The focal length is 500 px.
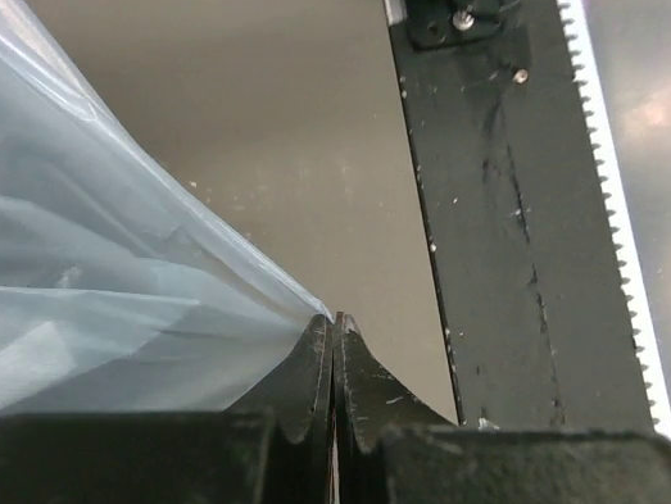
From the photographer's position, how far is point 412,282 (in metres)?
0.32

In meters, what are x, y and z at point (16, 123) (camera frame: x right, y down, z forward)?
(-0.205, -0.082, 0.318)

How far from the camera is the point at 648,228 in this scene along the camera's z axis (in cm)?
31.7

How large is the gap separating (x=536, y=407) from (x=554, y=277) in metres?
0.08

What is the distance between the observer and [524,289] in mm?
311

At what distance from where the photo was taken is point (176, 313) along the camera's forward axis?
0.31 m

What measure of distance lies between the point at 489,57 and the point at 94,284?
291 mm

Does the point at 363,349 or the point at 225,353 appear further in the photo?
the point at 225,353

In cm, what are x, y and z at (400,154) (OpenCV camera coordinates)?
(4.2, -6.3, 32.5)

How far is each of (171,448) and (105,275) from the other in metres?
0.31

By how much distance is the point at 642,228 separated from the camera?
12.47 inches

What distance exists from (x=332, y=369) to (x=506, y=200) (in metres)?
0.25

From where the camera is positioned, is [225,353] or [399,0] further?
[399,0]

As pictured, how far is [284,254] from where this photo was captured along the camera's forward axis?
12.44 inches

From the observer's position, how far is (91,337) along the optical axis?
0.31m

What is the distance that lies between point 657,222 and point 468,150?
0.419ft

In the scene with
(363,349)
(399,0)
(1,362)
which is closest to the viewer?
(363,349)

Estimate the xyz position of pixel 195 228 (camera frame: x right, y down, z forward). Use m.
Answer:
(-0.088, -0.014, 0.316)

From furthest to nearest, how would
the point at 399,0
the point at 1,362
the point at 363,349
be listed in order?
the point at 399,0 → the point at 1,362 → the point at 363,349

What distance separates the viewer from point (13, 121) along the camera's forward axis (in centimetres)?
31.8

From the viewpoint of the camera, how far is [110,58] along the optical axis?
1.080 ft

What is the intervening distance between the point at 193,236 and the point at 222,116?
0.08 m
